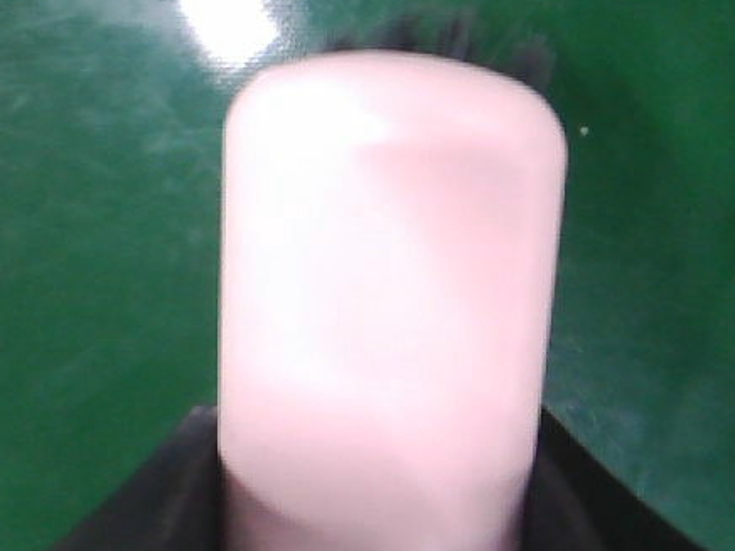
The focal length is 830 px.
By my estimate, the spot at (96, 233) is 18.6 cm from the camera.
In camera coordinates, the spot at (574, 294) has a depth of 17.8 cm.
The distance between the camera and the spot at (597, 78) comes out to 16.3 cm.
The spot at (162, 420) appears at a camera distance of 20.1 cm.
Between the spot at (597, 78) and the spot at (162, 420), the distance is 12.5 cm.
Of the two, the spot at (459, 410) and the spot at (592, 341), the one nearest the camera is the spot at (459, 410).
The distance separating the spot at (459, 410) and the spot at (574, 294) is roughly 8.9 cm.
